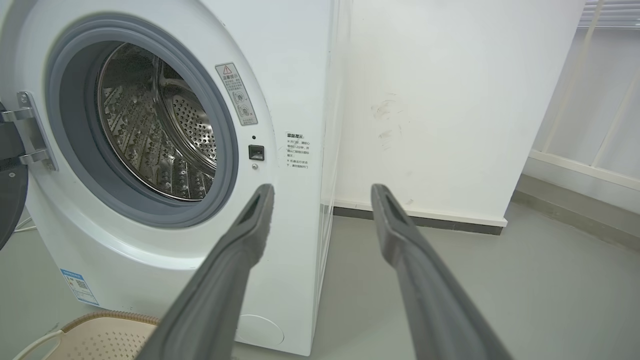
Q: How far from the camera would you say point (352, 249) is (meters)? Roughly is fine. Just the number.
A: 0.89
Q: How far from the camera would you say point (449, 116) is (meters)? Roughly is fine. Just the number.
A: 0.85
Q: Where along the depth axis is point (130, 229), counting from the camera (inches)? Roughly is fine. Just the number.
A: 19
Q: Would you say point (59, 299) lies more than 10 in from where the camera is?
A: Yes
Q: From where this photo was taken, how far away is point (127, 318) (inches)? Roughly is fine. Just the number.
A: 18
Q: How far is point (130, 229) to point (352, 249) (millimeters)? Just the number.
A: 660
